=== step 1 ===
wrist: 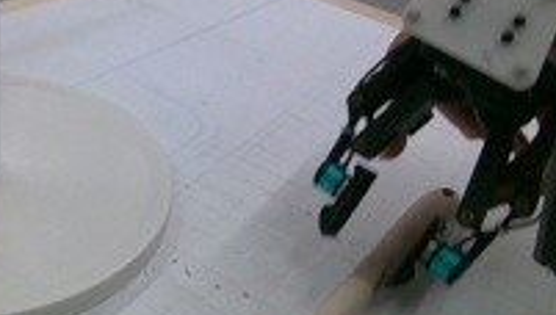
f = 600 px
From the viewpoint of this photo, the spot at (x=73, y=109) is 37.4 cm away.
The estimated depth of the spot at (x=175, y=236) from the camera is 32.0 cm.
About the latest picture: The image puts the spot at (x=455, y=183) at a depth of 43.8 cm.
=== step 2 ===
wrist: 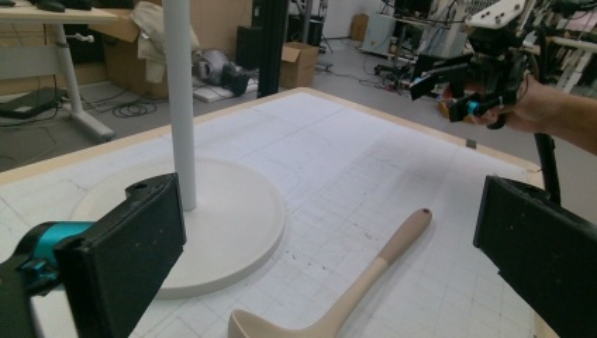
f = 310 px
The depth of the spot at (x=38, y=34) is 163.0 cm.
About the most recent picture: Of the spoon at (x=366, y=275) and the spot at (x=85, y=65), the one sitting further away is the spot at (x=85, y=65).
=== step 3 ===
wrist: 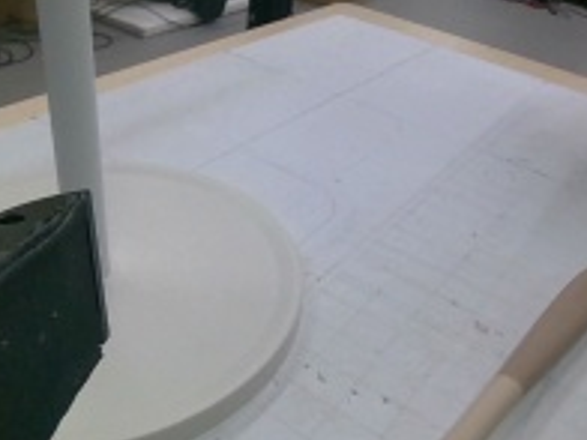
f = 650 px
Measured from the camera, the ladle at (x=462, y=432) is 27.6 cm away.
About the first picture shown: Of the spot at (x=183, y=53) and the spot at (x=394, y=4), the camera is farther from the spot at (x=394, y=4).
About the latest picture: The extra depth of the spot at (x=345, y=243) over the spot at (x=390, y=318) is 5.1 cm.
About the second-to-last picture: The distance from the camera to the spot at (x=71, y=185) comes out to 33.9 cm.
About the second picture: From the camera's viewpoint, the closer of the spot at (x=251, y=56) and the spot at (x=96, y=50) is the spot at (x=96, y=50).
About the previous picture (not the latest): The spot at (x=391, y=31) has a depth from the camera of 386.1 cm.
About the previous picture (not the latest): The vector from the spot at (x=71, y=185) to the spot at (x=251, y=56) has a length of 288.1 cm.
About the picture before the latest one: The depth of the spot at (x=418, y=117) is 259.1 cm.
